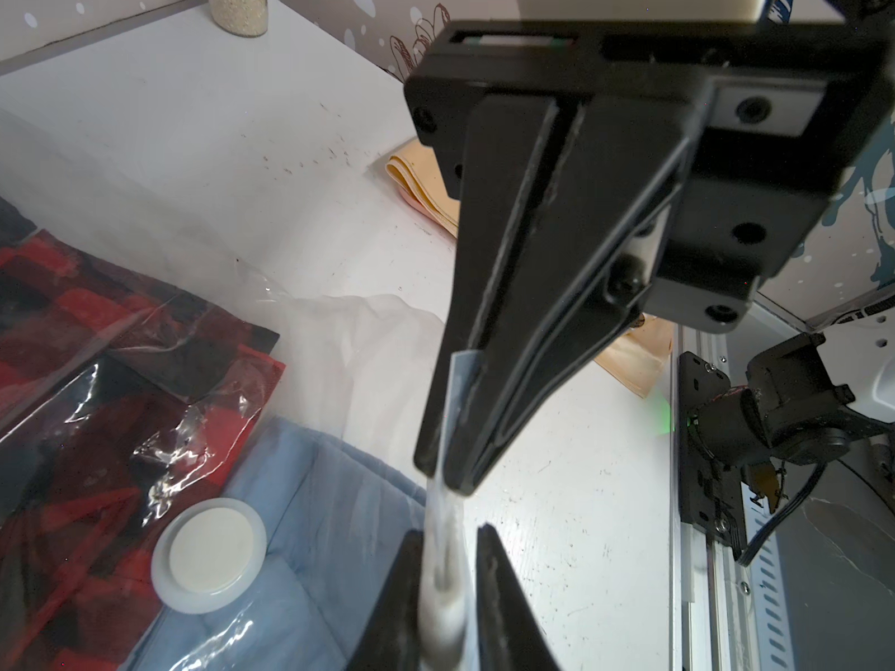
so is the matt beige cloth at pixel [415, 175] left of the tool tip or what
a: Yes
b: No
a
Up or down in my own frame, to aim at the matt beige cloth at pixel [415, 175]?
a: down
b: up
b
Tell me how far into the scene the matt beige cloth at pixel [415, 175] sits, measured from the camera.
a: 81.5 centimetres
b: 41.3 centimetres
b
